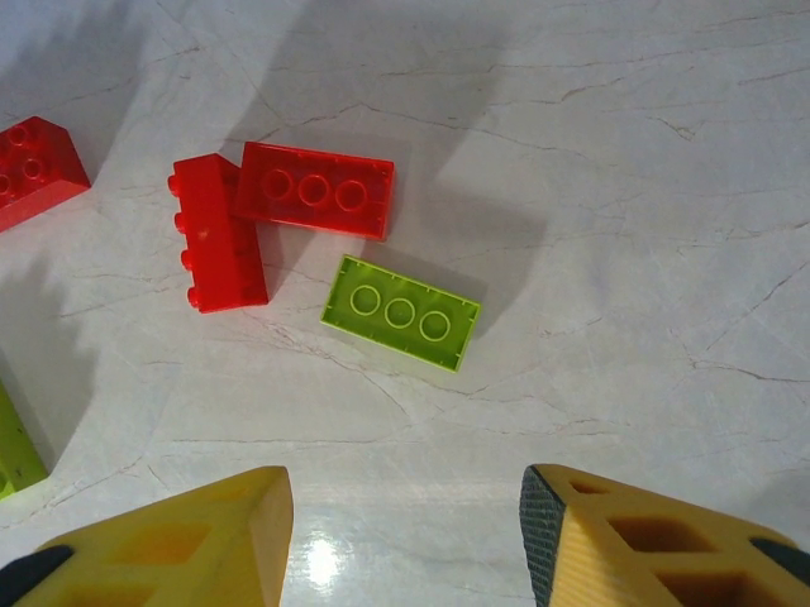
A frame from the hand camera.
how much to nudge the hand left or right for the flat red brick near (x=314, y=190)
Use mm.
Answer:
38 millimetres left
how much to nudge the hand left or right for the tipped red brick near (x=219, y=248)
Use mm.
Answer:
75 millimetres left
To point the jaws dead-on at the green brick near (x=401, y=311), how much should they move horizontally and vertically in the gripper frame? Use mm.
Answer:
1 millimetre left / 26 millimetres down
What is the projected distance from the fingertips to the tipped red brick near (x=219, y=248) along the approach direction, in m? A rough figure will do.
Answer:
0.12 metres
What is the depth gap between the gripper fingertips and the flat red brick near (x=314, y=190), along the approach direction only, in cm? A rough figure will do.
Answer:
14 centimetres
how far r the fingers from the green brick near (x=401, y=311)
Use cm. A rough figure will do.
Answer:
13 centimetres
